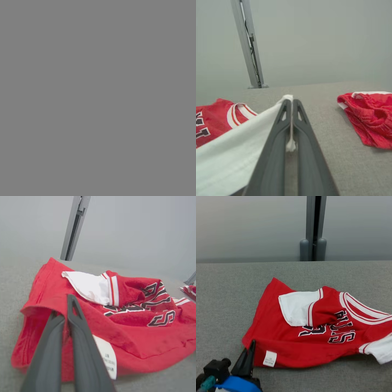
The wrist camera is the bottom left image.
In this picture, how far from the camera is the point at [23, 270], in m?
0.268 m.
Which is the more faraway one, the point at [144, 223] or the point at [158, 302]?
The point at [144, 223].
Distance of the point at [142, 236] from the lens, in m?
0.815 m.
